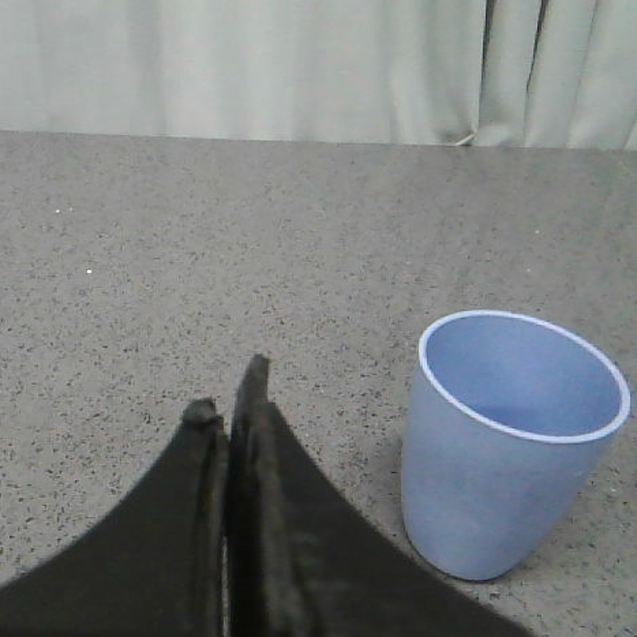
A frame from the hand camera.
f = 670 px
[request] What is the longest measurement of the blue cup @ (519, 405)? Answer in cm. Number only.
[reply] 11.9
